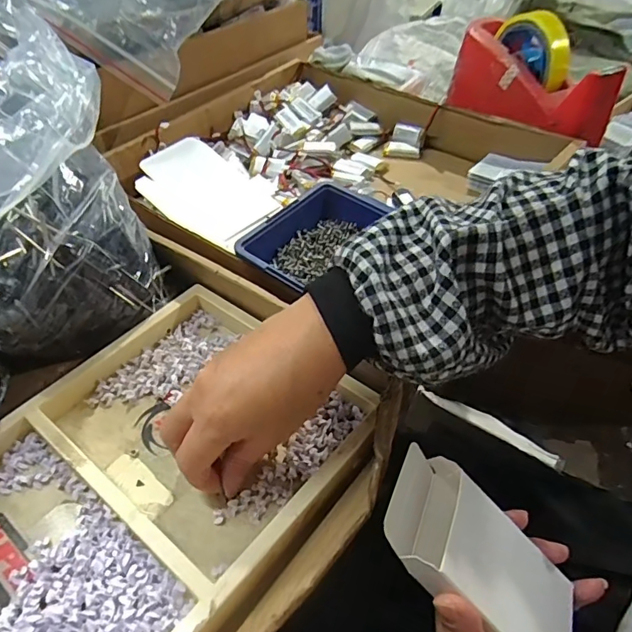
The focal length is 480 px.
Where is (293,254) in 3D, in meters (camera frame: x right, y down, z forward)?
(-0.021, -0.049, 0.407)

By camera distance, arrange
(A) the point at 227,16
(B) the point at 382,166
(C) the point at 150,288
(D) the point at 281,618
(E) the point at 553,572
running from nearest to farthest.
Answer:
(D) the point at 281,618 → (E) the point at 553,572 → (C) the point at 150,288 → (B) the point at 382,166 → (A) the point at 227,16

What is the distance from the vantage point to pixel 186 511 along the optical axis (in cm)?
27.9

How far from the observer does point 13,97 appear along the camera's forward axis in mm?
276

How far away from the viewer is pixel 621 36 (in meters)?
1.350

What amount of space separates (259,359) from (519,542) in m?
0.191

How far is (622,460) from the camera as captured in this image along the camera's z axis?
2.690ft

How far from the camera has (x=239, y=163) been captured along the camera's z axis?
1.804 feet

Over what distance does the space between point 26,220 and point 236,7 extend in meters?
0.457

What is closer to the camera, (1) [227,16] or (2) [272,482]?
(2) [272,482]

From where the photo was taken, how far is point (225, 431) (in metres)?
0.246

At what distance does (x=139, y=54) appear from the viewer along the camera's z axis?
1.600ft

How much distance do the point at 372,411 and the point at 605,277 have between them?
0.507 feet

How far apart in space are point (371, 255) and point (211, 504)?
0.177 metres

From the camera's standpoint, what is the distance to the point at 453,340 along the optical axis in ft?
0.788

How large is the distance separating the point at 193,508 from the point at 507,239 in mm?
237

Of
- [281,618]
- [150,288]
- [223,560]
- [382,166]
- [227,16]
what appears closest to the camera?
[281,618]

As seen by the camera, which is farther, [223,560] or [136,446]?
[136,446]

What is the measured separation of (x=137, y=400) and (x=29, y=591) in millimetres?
136

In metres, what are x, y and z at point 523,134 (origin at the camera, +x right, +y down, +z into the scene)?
(0.213, -0.185, 0.537)

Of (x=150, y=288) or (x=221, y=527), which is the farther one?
(x=150, y=288)

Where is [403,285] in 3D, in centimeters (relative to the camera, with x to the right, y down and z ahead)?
(4.4, -1.4, 25.3)

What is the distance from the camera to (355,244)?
10.27 inches
